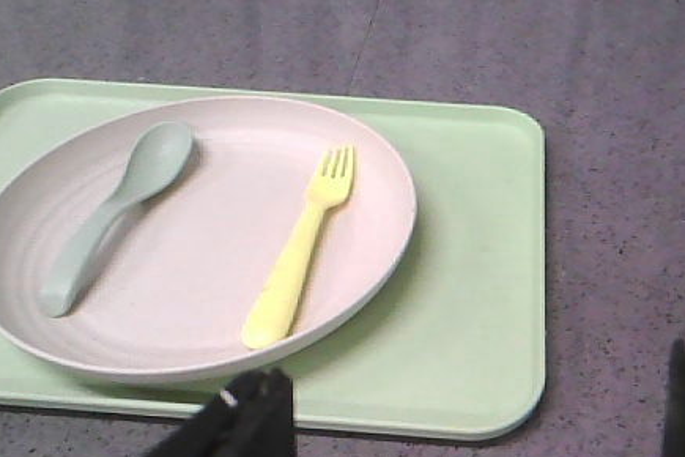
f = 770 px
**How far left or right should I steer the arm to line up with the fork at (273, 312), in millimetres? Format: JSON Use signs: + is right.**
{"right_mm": -97}

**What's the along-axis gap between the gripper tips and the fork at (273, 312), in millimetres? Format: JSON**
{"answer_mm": 243}

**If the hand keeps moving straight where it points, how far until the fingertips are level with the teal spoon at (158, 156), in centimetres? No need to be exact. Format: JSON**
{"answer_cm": 35}

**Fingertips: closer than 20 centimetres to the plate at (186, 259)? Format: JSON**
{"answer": false}

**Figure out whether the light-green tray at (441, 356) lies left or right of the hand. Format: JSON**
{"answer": "left"}

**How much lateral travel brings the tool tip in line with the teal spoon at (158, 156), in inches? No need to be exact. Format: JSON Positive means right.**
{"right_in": -7}

